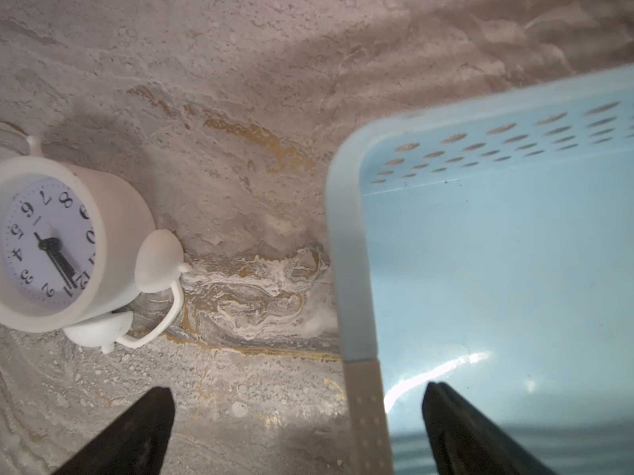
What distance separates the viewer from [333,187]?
7.9 cm

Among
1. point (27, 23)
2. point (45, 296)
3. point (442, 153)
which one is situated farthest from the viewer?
point (27, 23)

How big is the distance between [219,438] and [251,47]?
23.2 centimetres

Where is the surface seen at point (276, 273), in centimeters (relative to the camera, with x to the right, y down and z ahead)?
(-2.6, 2.1, 16.4)

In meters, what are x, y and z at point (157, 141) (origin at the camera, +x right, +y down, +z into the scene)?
(-0.101, -0.057, 0.163)

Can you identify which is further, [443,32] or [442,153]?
[443,32]

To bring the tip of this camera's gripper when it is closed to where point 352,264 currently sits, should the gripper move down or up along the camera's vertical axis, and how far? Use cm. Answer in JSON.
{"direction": "up", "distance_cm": 4.5}

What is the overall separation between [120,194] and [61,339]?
10.9 cm

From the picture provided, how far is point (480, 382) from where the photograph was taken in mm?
160

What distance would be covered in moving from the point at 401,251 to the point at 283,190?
3.07 inches

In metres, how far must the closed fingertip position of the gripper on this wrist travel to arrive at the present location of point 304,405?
0.085

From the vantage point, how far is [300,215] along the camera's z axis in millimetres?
163

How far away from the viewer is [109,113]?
0.163 metres

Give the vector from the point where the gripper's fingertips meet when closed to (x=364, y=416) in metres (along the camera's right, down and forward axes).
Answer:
(0.021, -0.001, -0.013)

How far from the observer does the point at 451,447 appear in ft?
0.276

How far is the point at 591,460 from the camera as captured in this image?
0.161 m

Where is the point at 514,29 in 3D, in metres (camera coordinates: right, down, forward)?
(0.108, -0.107, 0.157)

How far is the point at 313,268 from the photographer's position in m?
0.163

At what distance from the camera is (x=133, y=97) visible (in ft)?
0.533

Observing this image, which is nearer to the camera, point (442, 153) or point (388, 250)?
point (442, 153)

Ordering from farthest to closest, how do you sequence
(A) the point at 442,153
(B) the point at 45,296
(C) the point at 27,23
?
(C) the point at 27,23
(B) the point at 45,296
(A) the point at 442,153

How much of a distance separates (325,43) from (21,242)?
0.203 meters

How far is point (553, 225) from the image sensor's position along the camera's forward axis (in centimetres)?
15.7

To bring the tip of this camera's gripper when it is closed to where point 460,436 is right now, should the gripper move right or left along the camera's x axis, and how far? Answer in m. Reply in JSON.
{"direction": "right", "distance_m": 0.048}

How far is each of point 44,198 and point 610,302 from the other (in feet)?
1.040

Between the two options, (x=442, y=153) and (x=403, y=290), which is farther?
(x=403, y=290)

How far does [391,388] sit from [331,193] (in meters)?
0.133
